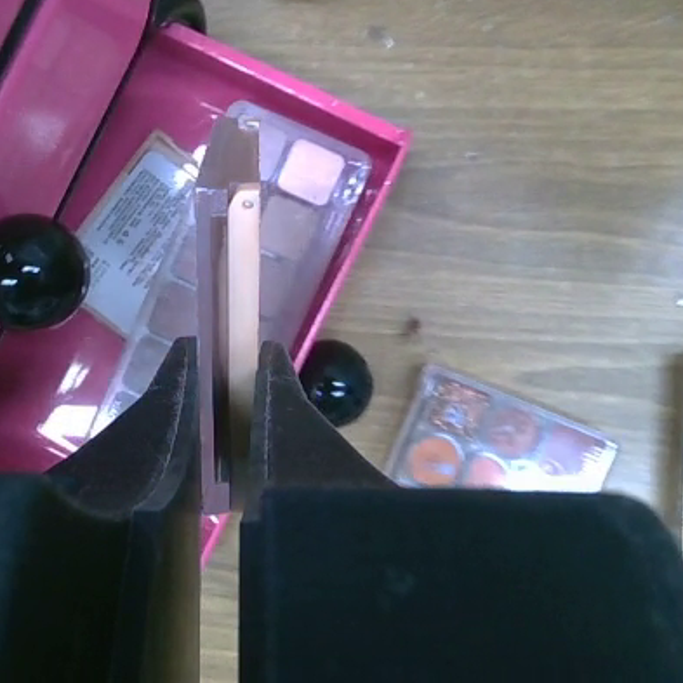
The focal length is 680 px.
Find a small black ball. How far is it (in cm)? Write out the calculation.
Pixel: (336, 377)
Endpoints: (309, 353), (363, 407)
Apparent span = √((363 - 309)² + (407 - 353)²) = 76 px
Real span ≈ 2.6 cm
Depth = focal length × real span / apparent span = 680 × 2.6 / 76 = 23.3 cm
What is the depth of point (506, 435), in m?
0.241
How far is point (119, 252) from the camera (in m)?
0.241
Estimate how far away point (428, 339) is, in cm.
25.2
